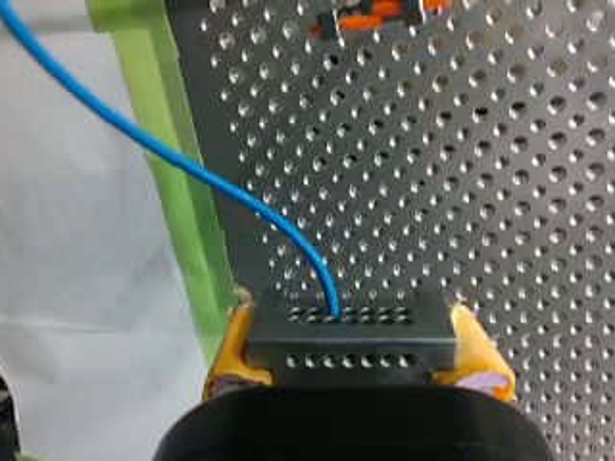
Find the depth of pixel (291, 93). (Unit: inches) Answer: 13.8 in.
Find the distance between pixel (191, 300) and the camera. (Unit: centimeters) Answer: 45.2 cm.
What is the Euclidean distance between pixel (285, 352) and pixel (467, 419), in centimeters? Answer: 4.3 cm.
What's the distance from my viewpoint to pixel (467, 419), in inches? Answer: 3.0 in.
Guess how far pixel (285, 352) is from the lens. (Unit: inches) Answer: 4.4 in.
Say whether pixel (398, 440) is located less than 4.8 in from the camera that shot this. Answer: Yes.
